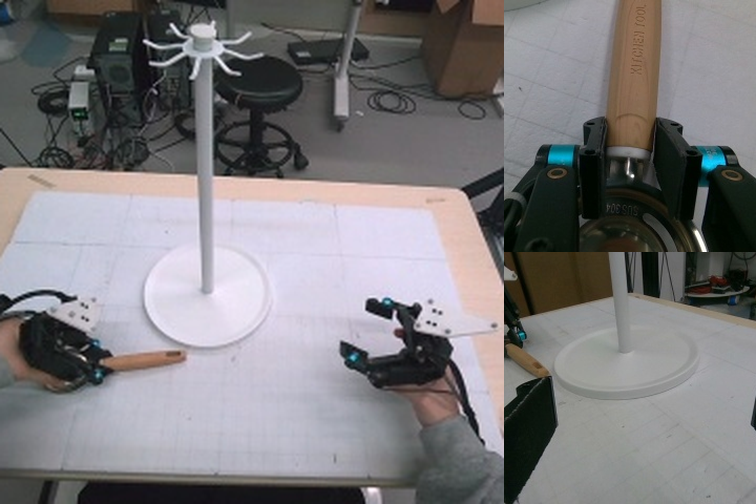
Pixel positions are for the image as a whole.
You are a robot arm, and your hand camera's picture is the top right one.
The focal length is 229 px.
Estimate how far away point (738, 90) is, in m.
0.12
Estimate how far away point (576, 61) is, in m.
0.12
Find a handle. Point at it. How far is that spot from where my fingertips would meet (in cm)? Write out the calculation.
Where the fingertips would meet: pixel (628, 141), depth ≈ 11.4 cm
Handle: pixel (633, 74), depth ≈ 8.9 cm
Forward = object depth − fingertip depth = 8.9 − 11.4 = -2.5 cm
Right of the fingertips ≈ 0.0 cm
Down from the fingertips ≈ -2.8 cm
Straight-line distance = √(forward² + right² + down²) = √((-2.5)² + 0.0² + (-2.8)²) = 3.8 cm
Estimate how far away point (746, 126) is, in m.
0.12
